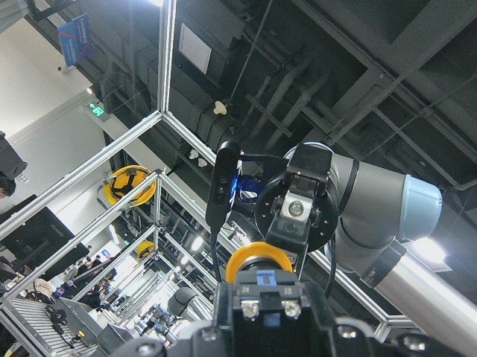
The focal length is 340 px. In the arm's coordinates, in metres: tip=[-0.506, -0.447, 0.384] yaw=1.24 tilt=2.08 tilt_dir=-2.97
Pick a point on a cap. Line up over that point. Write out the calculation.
Cap: pixel (259, 260)
Where the gripper would land: (267, 303)
Error right in the picture: about -0.019 m
Error up in the picture: about 0.019 m
Picture right, in the arm's axes = (cos(yaw), sin(yaw)) = (cos(1.24), sin(1.24)) = (0.325, 0.946)
Picture up, in the arm's axes = (-sin(yaw), cos(yaw)) = (-0.946, 0.325)
Move = error right * picture right + error up * picture up = -0.019 * (0.325, 0.946) + 0.019 * (-0.946, 0.325) = (-0.024, -0.012) m
Goal = tip + move = (-0.506, -0.447) + (-0.024, -0.012) = (-0.530, -0.459) m
Length of the move = sqrt((-0.024)^2 + (-0.012)^2) = 0.027 m
Lined up to begin with (within 0.02 m)? 0.027 >= 0.02, so no
